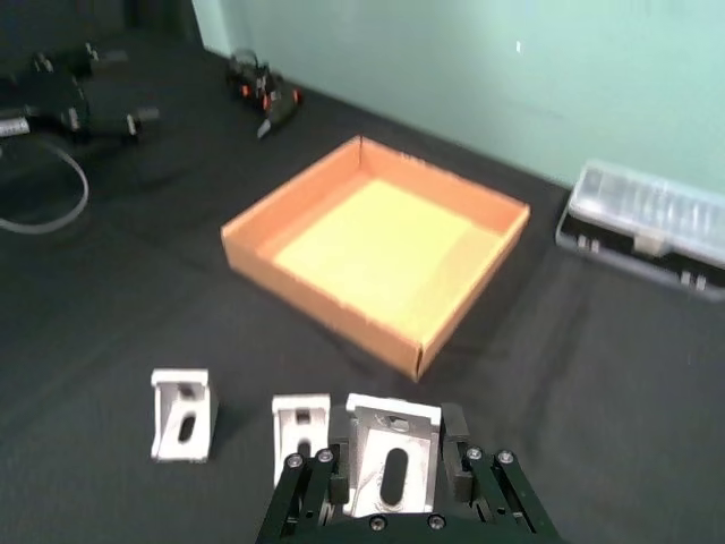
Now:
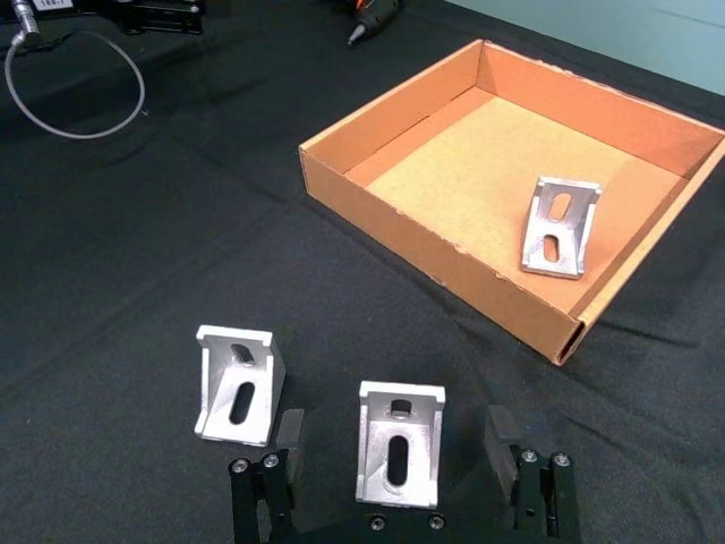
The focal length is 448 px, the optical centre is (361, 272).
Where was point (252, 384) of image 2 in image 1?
[193, 414]
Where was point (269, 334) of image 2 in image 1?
[205, 376]
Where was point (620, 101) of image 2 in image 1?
[457, 186]
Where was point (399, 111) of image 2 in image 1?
[298, 197]
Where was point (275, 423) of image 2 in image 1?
[213, 441]
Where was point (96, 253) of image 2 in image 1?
[53, 324]
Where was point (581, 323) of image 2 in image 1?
[420, 348]
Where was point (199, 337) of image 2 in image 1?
[153, 383]
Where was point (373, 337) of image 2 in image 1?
[284, 371]
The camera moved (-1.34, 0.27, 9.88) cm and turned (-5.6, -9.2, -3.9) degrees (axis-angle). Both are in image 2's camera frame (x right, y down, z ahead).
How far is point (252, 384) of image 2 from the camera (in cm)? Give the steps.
Match in image 1: (193, 414)
Lens distortion: small
With the camera's turn undone = (193, 414) rotated by (5.6, 9.2, 3.9) degrees = (267, 353)
Disparity in y = 353 − 384 = -31 px
Pixels from centre = 353 − 272 = 81 px
Depth = (focal length × move down − pixels from centre × move ahead) / disparity = (448 × 0.27 − 81 × 9.88) / (-31) = (120.96 − 800.28) / (-31) = -679.32 / (-31) = 21.9 cm
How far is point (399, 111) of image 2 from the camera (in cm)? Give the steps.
Match in image 1: (298, 197)
Lens distortion: small
With the camera's turn undone = (298, 197) rotated by (5.6, 9.2, 3.9) degrees = (377, 150)
Disparity in y = 150 − 111 = 39 px
Pixels from centre = 150 − 272 = -122 px
Depth = (focal length × move down − pixels from centre × move ahead) / disparity = (448 × 0.27 − (-122) × 9.88) / 39 = (120.96 − (-1205.36)) / 39 = 1326.32 / 39 = 34.0 cm
